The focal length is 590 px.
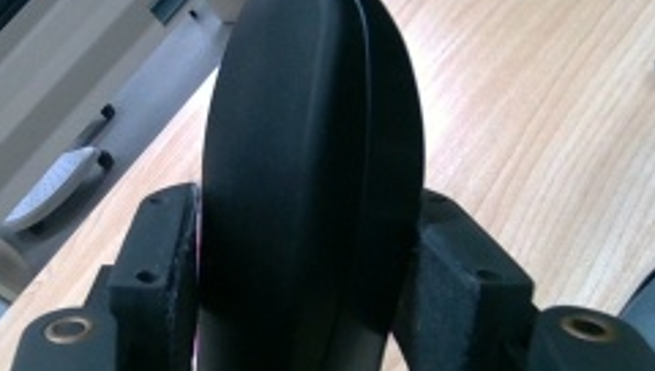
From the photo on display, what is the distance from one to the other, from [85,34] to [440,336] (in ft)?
5.010

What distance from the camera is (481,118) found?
14.08 inches

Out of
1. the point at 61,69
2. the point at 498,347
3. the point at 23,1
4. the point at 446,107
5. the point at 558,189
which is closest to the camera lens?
the point at 498,347

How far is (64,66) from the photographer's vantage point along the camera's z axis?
1402 mm

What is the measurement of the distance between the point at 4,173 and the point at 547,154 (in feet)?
4.524

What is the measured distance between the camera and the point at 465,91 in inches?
14.91

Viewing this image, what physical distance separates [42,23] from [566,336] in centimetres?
150.7

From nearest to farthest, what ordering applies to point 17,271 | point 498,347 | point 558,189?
1. point 498,347
2. point 558,189
3. point 17,271

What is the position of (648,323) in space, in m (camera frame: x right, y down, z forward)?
(0.113, 0.050, 0.231)

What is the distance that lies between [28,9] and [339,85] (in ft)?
4.844

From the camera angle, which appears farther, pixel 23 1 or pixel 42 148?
pixel 42 148

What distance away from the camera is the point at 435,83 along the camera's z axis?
39.9cm

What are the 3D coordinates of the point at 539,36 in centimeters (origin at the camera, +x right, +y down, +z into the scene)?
(12.2, -8.8, 37.6)

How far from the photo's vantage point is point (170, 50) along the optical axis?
2243 millimetres

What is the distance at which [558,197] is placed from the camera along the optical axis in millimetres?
301

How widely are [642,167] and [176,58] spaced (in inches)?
81.58

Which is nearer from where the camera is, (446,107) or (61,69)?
(446,107)

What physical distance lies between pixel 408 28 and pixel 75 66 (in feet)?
3.961

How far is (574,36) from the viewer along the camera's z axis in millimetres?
362

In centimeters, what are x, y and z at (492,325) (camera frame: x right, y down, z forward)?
(1.9, 1.7, 7.5)

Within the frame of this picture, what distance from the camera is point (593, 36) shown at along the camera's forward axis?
0.354 meters

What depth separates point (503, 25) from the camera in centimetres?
39.8

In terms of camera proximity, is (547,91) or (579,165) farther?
(547,91)
